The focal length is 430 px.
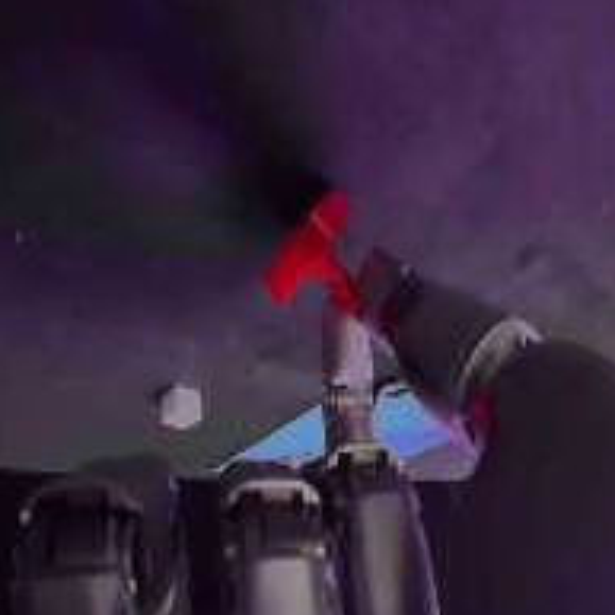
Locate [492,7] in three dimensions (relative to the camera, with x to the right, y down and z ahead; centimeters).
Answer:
(3.7, -5.6, 8.5)

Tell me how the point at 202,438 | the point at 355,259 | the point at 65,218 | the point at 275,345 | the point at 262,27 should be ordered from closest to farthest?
the point at 262,27 < the point at 65,218 < the point at 355,259 < the point at 275,345 < the point at 202,438

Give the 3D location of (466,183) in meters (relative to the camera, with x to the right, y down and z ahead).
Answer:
(0.049, -0.033, 0.130)

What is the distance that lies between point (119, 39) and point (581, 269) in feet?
0.621

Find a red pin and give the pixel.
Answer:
[310, 253]

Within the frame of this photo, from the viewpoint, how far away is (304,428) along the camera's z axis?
1.010 ft

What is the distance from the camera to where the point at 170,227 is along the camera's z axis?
0.442 ft

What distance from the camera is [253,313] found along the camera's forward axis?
0.590 feet

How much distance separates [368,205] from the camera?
0.450ft

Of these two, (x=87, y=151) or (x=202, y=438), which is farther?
(x=202, y=438)

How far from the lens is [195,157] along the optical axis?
4.56 inches

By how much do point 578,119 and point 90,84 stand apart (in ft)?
0.418

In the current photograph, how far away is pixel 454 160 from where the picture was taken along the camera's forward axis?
123mm

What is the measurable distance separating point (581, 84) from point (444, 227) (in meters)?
0.063

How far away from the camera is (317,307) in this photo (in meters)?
0.184

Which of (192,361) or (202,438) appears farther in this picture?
(202,438)

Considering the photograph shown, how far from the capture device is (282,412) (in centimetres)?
27.7

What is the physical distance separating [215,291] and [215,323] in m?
0.021
